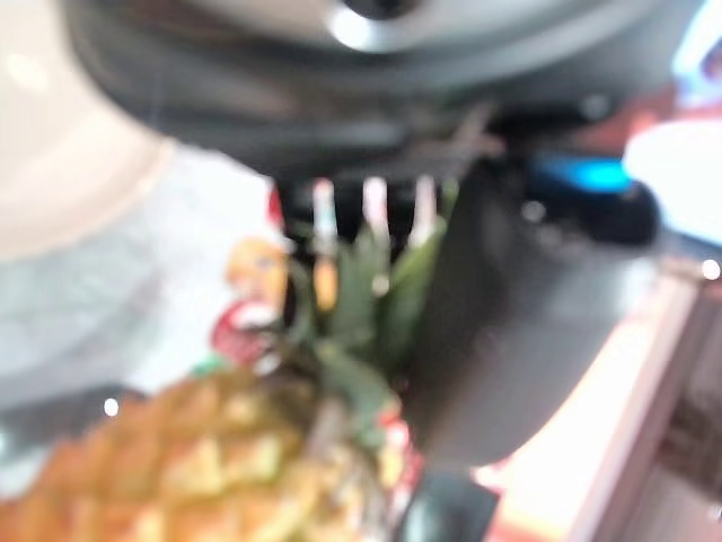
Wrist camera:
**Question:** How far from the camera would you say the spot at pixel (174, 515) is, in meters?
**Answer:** 0.070 meters.

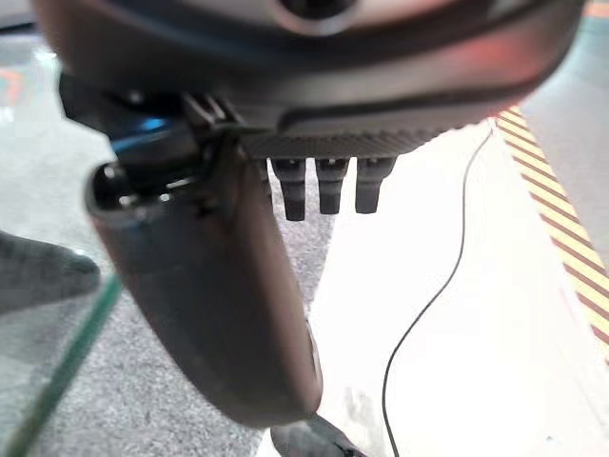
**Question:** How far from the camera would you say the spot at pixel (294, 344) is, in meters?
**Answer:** 0.081 meters.

